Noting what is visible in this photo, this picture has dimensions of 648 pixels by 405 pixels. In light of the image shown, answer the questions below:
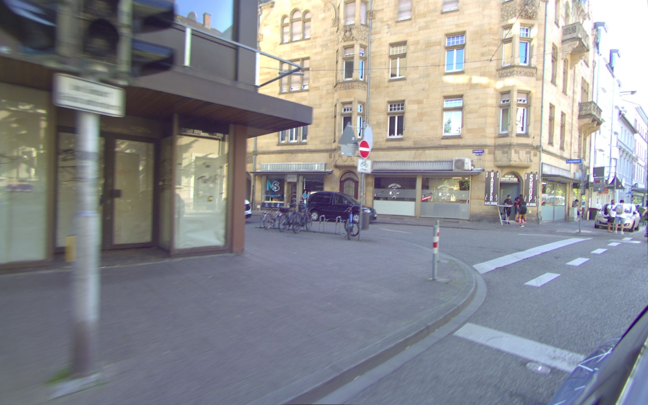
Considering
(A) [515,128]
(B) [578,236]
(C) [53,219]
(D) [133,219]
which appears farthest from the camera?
(A) [515,128]

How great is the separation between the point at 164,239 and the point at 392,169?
1676 cm

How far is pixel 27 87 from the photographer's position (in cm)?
509

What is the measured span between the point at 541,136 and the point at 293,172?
16646 mm

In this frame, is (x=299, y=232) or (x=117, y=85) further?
(x=299, y=232)

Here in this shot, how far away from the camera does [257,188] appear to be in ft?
89.6

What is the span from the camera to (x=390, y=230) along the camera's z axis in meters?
14.8

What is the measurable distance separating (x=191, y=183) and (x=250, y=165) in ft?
69.4

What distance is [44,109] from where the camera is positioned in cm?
527

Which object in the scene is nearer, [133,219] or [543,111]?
[133,219]

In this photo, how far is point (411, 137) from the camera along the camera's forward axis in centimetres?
2210

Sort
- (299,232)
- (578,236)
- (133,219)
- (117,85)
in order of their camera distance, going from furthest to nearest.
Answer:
(578,236)
(299,232)
(133,219)
(117,85)

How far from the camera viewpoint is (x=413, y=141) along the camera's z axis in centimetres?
2205

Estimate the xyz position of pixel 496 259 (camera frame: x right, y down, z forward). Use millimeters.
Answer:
(4486, 1477, 8481)

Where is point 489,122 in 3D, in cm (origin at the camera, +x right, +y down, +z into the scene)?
(1021, -442, 2017)

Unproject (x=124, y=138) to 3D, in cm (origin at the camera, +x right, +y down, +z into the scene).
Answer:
(-398, -118, 683)

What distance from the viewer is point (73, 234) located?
6.37 m

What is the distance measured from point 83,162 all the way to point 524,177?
73.1 feet

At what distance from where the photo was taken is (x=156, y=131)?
7.16 metres

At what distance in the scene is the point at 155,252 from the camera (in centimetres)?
677

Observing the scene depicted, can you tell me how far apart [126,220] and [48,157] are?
1.97 m

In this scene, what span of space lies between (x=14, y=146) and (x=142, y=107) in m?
2.29

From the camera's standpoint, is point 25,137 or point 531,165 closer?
point 25,137
